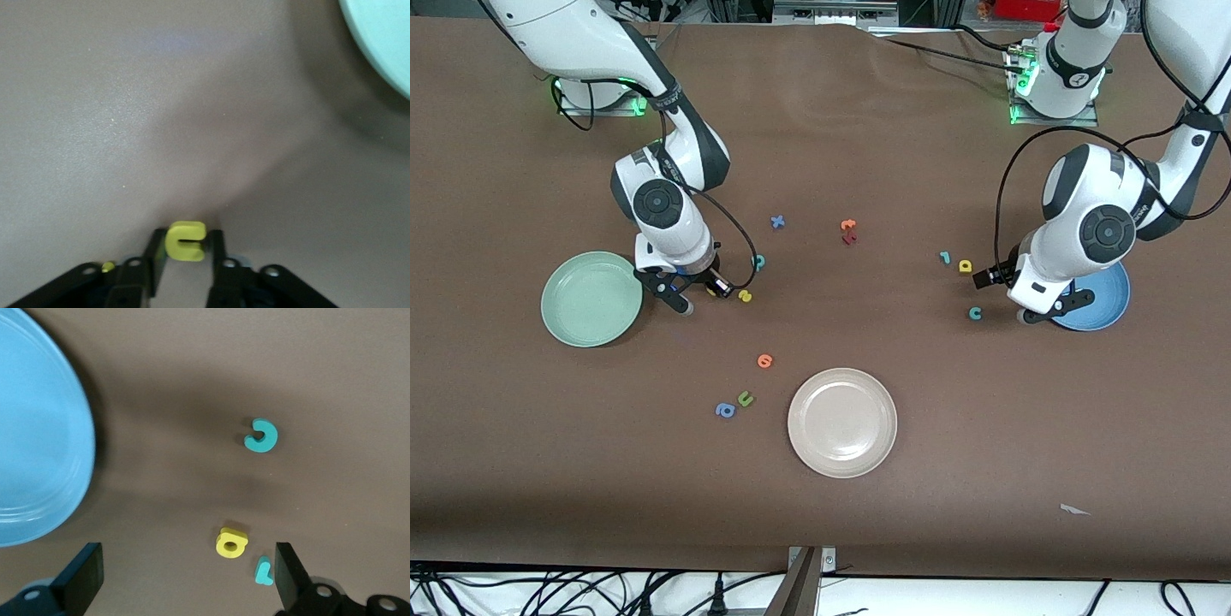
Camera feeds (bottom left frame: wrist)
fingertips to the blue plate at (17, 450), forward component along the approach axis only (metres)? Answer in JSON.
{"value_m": 0.065}

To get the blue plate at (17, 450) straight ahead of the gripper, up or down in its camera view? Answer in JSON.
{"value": "up"}

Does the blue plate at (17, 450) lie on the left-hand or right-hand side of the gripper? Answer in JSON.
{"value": "left"}

